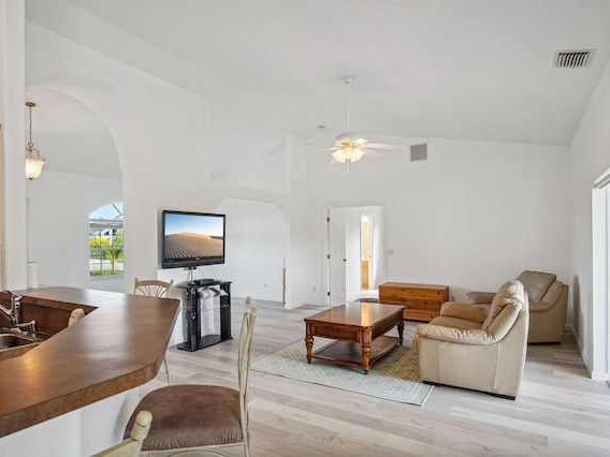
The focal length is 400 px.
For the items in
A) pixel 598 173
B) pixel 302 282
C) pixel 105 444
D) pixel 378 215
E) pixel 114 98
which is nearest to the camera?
pixel 105 444

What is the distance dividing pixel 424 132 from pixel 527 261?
8.34 ft

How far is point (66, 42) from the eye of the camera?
12.4ft

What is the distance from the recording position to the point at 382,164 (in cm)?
738

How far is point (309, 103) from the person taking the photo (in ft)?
18.4

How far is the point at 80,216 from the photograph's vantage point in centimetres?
753

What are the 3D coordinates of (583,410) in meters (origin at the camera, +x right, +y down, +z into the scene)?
(2.22, 1.45, 3.21)

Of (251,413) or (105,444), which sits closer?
(105,444)

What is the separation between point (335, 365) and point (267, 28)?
3.36 metres

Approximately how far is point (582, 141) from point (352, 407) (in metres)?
3.92

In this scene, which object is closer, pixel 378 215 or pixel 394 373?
pixel 394 373

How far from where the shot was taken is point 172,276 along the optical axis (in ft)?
16.9

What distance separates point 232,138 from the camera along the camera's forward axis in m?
7.24

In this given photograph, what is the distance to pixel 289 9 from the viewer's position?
2.85 metres

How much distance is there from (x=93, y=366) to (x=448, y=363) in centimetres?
318

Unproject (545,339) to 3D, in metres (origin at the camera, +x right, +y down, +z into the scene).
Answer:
(3.02, 1.40, 5.06)

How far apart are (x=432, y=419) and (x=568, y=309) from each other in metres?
3.98

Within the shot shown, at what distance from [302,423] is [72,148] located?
593 cm

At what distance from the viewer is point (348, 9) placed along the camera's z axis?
2.71 metres

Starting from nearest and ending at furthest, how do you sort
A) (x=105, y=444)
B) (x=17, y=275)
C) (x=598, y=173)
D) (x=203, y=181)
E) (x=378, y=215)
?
1. (x=105, y=444)
2. (x=17, y=275)
3. (x=598, y=173)
4. (x=203, y=181)
5. (x=378, y=215)

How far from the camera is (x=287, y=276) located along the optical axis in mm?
7765

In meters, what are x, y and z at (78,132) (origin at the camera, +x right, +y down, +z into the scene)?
(-3.48, -1.48, 6.06)

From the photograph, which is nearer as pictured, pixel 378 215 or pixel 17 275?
pixel 17 275
